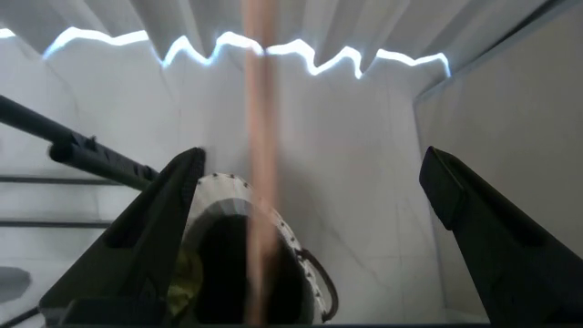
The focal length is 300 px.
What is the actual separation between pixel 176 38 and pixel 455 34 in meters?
0.996

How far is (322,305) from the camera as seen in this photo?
572 millimetres

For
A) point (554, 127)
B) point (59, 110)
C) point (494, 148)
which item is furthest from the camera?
point (59, 110)

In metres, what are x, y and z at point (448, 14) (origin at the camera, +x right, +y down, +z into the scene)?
(0.509, -0.487, 0.937)

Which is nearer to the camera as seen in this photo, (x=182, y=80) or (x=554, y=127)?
(x=554, y=127)

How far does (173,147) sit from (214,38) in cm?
41.4

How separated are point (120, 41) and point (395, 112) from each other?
106.8 centimetres

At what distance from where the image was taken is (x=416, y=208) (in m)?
1.100

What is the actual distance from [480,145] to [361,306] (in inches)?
25.74

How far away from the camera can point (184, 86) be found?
1.085 m

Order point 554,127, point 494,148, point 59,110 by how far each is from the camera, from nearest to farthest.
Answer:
point 554,127
point 494,148
point 59,110

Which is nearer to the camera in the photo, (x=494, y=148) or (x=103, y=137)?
(x=494, y=148)

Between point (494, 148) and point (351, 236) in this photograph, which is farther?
point (351, 236)

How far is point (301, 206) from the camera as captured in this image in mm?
1055

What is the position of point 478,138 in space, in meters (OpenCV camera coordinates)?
(0.582, -0.083, 0.904)

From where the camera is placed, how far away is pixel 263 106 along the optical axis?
3.608ft

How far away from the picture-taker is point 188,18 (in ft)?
3.058

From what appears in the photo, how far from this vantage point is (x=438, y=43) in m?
1.089

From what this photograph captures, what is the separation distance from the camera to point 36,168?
3.210 ft

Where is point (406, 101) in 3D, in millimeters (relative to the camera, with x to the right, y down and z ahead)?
(463, -254, 1168)

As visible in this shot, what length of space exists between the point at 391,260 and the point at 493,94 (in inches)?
24.72

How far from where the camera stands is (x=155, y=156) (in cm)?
103.0

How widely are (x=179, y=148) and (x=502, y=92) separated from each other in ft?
3.367
